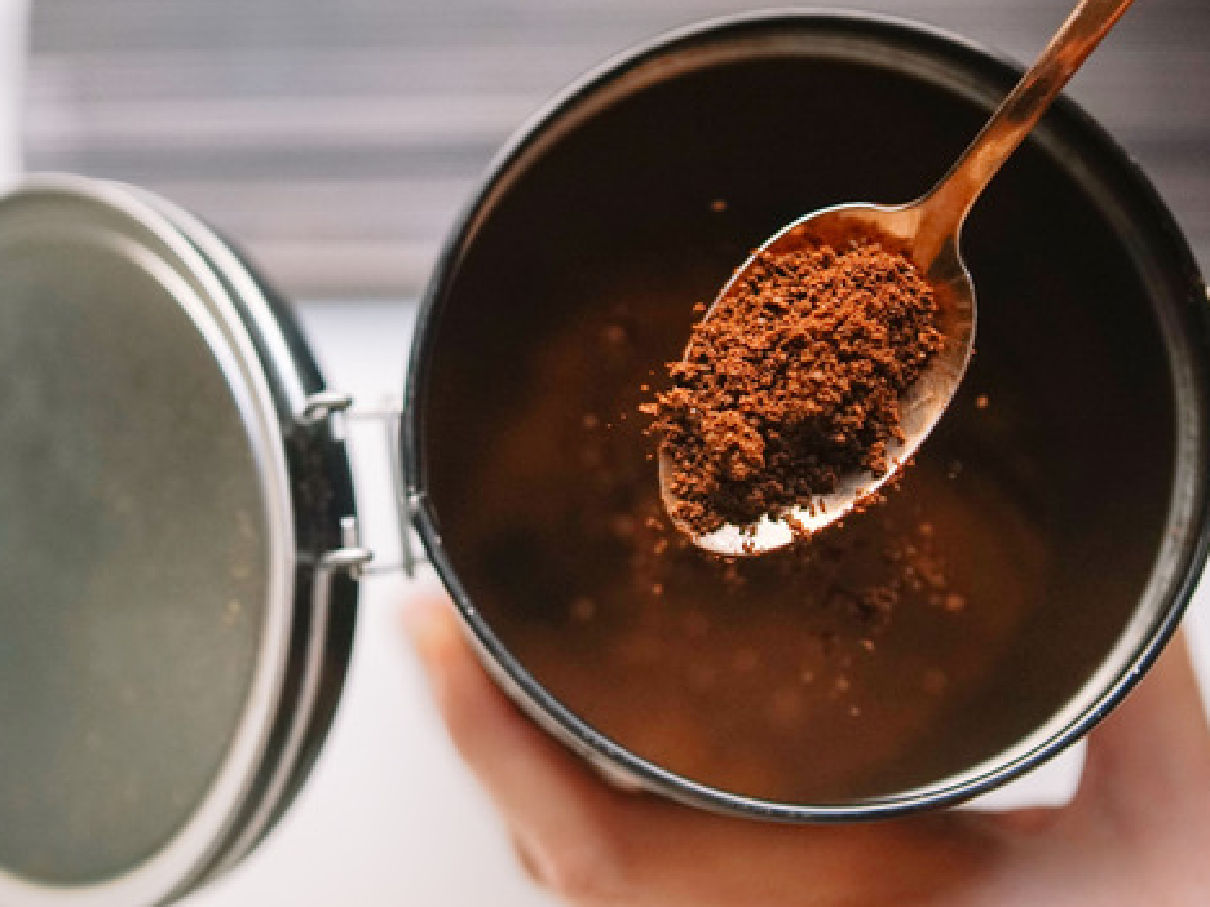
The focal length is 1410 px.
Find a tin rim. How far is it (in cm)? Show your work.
Position in the image: (1154, 267)
Edges: (533, 120), (1177, 624)
Size in pixels = √((1177 − 533)² + (624 − 120)²) = 818 px
Real size ≈ 10.2 cm
Distance from the camera = focal length × real size / size in pixels = 1410 × 10.2 / 818 = 17.6 cm
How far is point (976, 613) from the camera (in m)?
0.194
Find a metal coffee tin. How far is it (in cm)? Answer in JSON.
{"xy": [228, 551], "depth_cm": 19.2}
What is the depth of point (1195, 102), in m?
0.275
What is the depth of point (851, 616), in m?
0.192
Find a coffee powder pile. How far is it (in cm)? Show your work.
Position in the image: (792, 383)
Edges: (676, 518), (906, 262)
Size in pixels = √((906 − 676)² + (518 − 262)²) = 344 px
Real size ≈ 4.0 cm
Distance from the camera = focal length × real size / size in pixels = 1410 × 4.0 / 344 = 16.4 cm
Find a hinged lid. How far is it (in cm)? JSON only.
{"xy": [84, 556], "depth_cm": 20.8}
